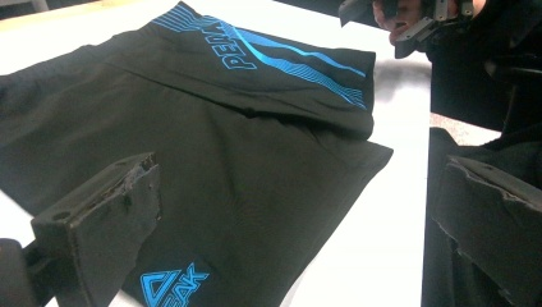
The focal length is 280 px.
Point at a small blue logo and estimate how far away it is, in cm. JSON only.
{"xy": [168, 289], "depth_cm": 13.9}
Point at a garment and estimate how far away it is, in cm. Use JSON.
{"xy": [246, 102], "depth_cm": 26.5}
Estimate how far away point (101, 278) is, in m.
0.062
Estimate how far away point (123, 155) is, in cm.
20.5
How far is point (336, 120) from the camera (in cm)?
25.8
